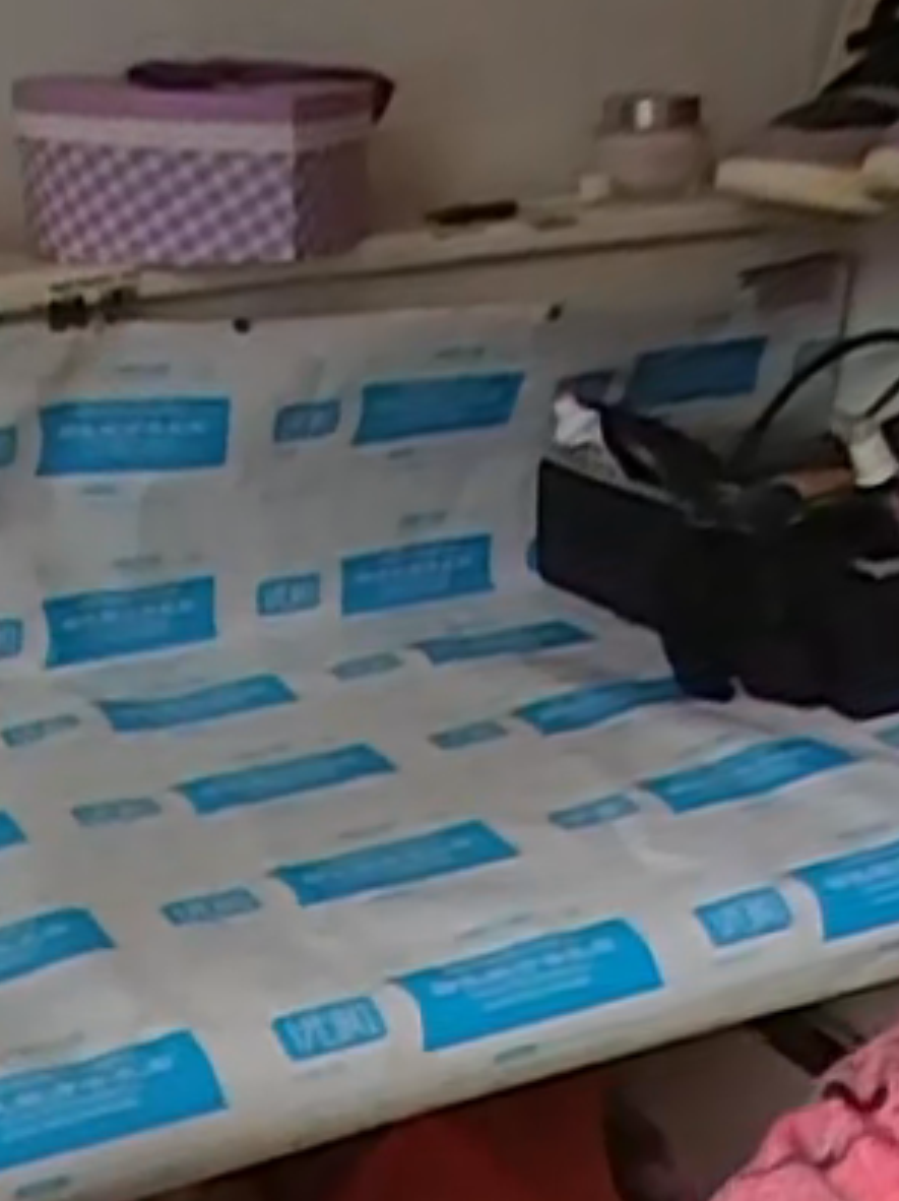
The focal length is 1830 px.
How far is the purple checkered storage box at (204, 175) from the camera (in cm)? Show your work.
Edges: (17, 158), (371, 158)
Physical size: about 18.0 cm
Size in the image = 371 - 17 = 354 px
Depth = focal length * physical size / size in the image = 1830 * 18.0 / 354 = 93.1 cm
